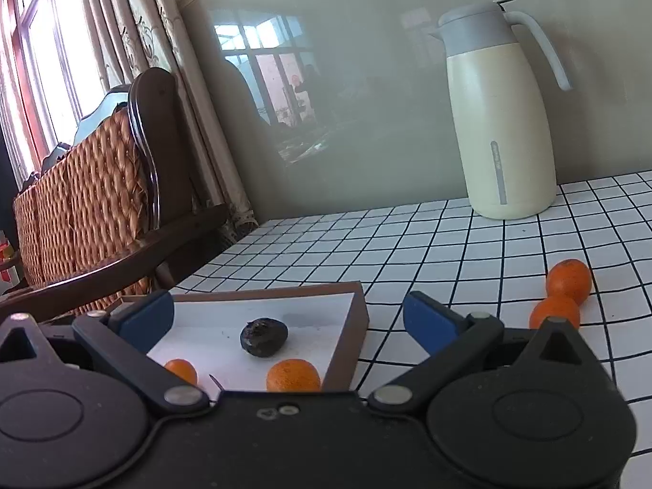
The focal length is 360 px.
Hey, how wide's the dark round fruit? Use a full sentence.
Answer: Edge to edge, the dark round fruit spans 1.5 in.
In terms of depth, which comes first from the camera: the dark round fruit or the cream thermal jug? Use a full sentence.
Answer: Of the dark round fruit and the cream thermal jug, the shallower in depth is the dark round fruit.
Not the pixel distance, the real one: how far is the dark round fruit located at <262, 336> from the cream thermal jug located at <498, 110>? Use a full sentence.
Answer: From the dark round fruit located at <262, 336> to the cream thermal jug located at <498, 110> it is 14.2 in.
